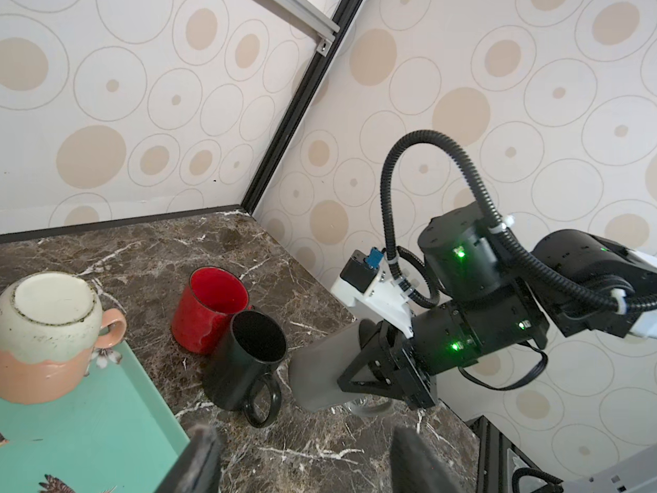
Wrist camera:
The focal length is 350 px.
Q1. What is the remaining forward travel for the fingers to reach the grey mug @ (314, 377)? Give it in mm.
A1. about 247 millimetres

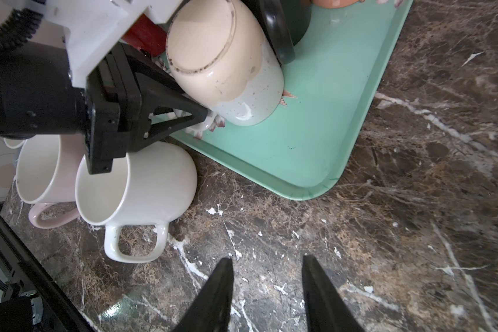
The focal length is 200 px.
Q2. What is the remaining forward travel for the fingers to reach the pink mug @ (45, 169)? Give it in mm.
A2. about 138 millimetres

